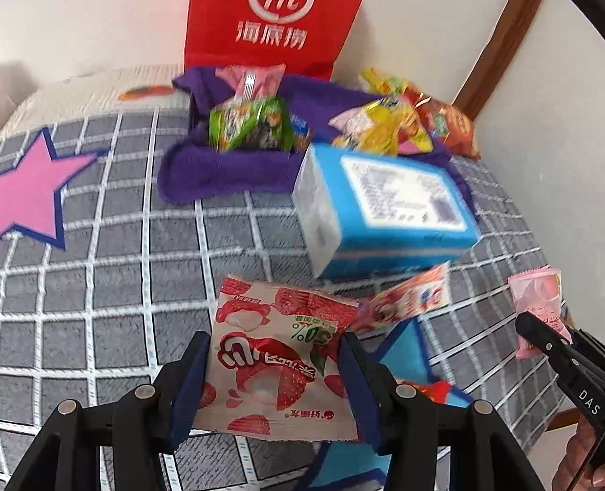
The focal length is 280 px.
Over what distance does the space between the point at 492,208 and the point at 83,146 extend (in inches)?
22.75

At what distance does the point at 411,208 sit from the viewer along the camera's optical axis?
19.9cm

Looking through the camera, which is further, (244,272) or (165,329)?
(244,272)

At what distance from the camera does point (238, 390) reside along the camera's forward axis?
93 millimetres

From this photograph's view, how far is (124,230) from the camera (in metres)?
0.176

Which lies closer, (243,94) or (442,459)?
(442,459)

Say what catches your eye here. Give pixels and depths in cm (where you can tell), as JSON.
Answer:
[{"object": "blue box", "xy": [383, 211], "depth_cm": 18.6}, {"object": "red paper bag", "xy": [275, 12]}, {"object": "purple towel", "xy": [225, 170], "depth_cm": 20.6}, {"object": "pink star", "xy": [22, 193]}, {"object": "red-and-white strawberry snack packet", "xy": [279, 360], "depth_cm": 10.2}]

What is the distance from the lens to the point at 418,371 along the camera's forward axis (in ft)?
0.613

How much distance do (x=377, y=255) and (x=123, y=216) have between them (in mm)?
194

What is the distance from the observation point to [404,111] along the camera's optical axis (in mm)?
327

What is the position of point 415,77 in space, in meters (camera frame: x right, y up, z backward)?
(0.280, 0.406, -0.543)

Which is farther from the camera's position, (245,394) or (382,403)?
(245,394)

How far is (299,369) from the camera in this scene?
0.102 m

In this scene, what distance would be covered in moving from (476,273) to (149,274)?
1.061ft

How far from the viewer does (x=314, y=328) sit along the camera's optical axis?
4.44 inches

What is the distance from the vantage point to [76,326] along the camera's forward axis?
0.127 m

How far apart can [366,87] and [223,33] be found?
29.4 centimetres

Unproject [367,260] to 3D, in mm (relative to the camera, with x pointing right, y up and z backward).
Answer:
(47, -10, -197)
